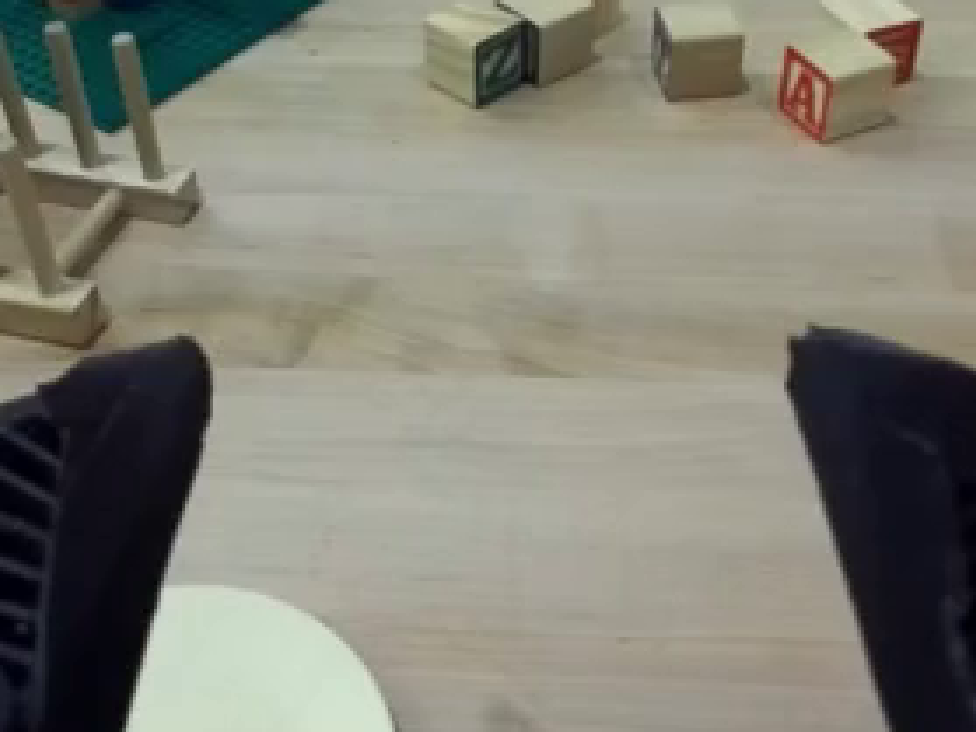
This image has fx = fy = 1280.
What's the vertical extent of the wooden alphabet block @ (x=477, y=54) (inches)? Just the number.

1.2

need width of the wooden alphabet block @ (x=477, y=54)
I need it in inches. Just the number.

1.6

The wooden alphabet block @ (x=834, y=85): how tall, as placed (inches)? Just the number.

1.2

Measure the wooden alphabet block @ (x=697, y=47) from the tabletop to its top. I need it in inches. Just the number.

1.2

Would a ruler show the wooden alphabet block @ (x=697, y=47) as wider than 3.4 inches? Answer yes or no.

No

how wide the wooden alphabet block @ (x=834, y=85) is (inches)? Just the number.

1.6

